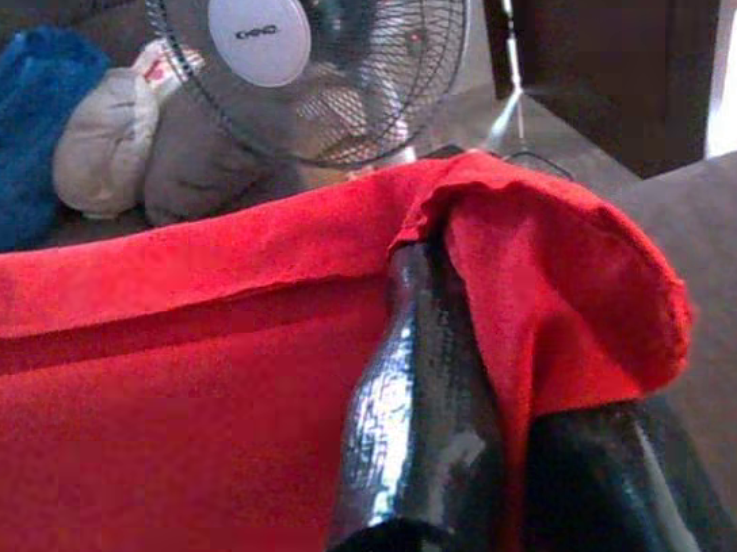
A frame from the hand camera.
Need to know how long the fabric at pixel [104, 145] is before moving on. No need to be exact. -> 11 inches
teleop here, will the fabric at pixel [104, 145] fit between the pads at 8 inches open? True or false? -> true
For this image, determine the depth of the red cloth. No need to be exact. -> 4 inches
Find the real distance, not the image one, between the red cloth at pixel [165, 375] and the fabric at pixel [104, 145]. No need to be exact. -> 37 inches
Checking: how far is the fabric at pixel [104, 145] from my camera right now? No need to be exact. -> 36 inches
